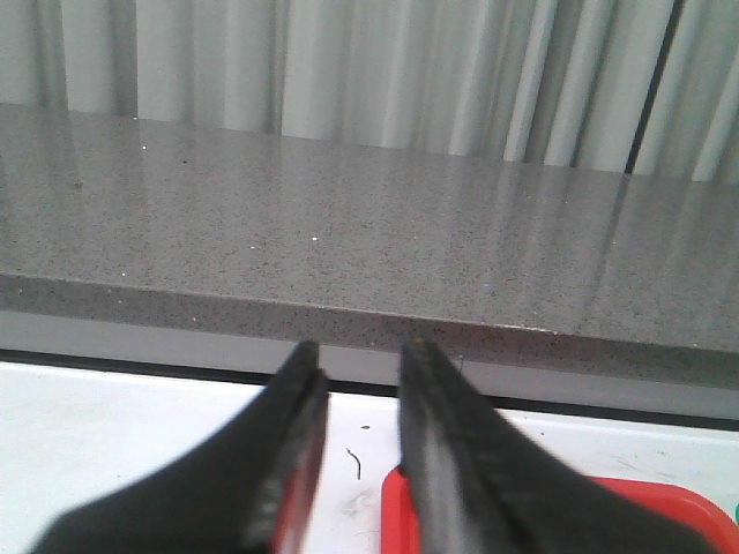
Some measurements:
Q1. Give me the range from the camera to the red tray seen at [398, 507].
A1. Around 41 centimeters

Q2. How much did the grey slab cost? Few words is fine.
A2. Can't tell from a photo.

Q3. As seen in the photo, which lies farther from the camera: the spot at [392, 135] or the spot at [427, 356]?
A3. The spot at [392, 135]

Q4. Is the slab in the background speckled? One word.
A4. Yes

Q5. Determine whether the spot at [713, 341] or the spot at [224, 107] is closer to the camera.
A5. The spot at [713, 341]

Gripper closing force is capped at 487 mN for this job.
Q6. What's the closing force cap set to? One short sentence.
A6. The closing force cap is 487 mN.

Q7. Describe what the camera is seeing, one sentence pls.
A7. Blurry dark gripper fingers hang over a white surface with a red tray-like object on it, with a speckled grey slab and a pale ribbed panel behind.

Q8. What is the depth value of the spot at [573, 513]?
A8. Around 6 centimeters

